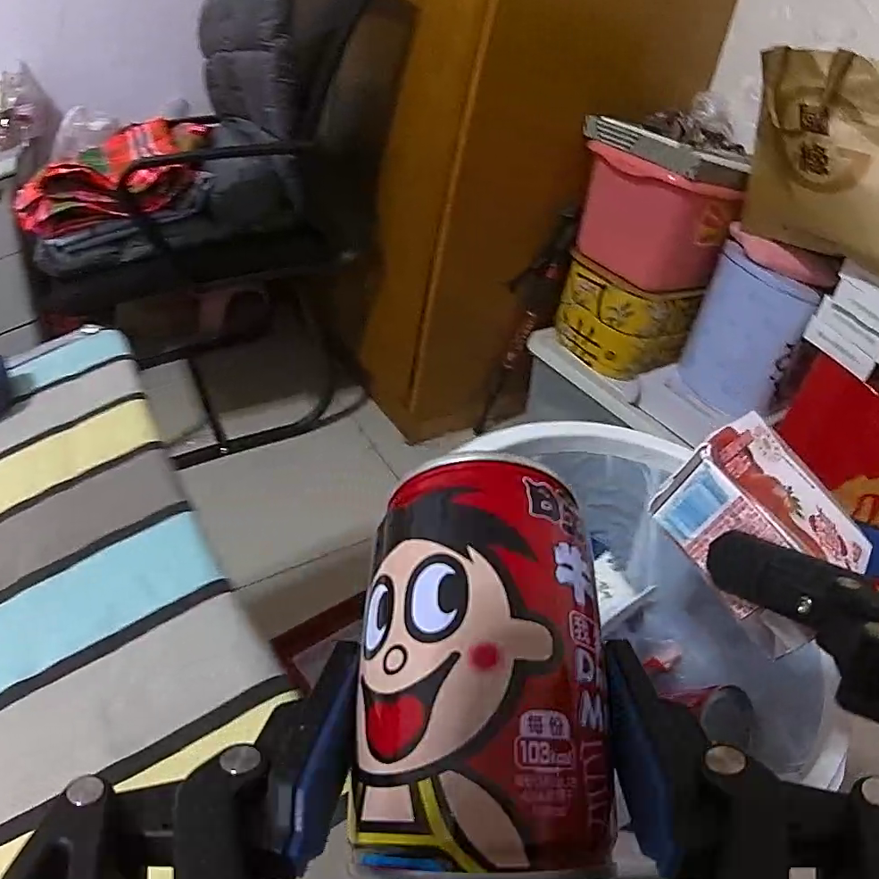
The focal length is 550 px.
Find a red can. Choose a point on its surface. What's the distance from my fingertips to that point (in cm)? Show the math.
Where the fingertips would meet: pixel (477, 655), depth ≈ 13.1 cm
Red can: pixel (485, 754), depth ≈ 7.7 cm
Ahead = object depth - fingertip depth = 7.7 - 13.1 = -5.4 cm
Right of the fingertips ≈ 0.1 cm
Down from the fingertips ≈ 0.2 cm
Straight-line distance = sqrt(ahead^2 + right^2 + down^2) = sqrt((-5.4)^2 + 0.1^2 + 0.2^2) = 5.4 cm
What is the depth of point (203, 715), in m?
0.170
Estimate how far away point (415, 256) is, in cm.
78.3
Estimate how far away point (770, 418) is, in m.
0.799
